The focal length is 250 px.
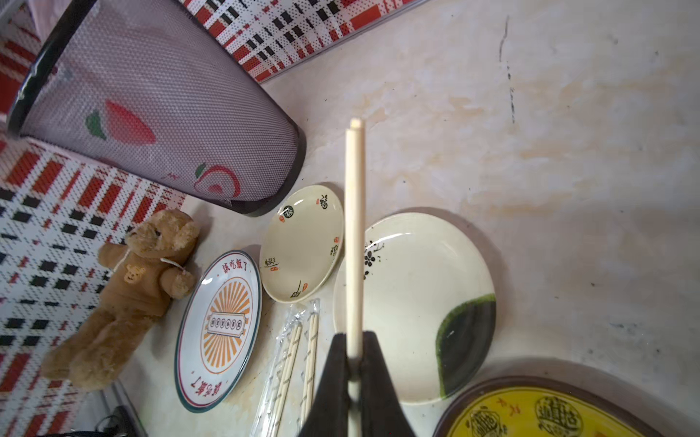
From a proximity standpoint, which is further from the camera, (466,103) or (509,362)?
(466,103)

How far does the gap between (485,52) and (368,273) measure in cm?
28.6

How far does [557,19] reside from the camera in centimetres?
26.3

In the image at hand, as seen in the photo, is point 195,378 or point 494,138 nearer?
point 494,138

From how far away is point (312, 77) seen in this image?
52.1cm

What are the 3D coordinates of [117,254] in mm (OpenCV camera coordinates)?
(-467, 73, 486)

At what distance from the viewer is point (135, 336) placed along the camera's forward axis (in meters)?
0.429

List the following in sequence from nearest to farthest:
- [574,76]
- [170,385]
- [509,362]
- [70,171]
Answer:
[509,362], [574,76], [170,385], [70,171]

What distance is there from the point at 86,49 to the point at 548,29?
45.1 cm

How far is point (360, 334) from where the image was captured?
0.087 meters

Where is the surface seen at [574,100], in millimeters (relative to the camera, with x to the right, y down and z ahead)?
(204, -98, 224)

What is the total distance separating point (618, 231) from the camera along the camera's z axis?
176mm

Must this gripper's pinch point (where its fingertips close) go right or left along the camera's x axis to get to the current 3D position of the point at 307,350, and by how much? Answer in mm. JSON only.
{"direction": "left", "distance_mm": 52}

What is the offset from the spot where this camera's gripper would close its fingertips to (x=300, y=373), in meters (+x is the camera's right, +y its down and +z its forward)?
(-0.058, 0.114, 0.177)

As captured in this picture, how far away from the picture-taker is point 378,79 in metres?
0.395

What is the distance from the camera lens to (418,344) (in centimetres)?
21.5

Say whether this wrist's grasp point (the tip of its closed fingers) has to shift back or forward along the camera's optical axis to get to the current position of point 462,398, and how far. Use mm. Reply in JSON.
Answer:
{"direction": "forward", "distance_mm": 81}

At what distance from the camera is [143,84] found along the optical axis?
0.250 meters

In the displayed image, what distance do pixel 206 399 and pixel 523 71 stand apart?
524 millimetres

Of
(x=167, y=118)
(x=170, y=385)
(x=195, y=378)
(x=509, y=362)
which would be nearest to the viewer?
(x=509, y=362)

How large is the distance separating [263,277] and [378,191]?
19.3 cm

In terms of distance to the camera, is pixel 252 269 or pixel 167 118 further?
pixel 252 269

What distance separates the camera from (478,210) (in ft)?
0.770

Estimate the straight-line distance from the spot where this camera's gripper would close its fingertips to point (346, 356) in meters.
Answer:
0.012

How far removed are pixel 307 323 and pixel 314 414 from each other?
0.794 feet

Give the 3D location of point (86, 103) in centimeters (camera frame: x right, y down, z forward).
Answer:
(-25.2, -9.9, 23.1)

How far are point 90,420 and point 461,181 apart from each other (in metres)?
0.837
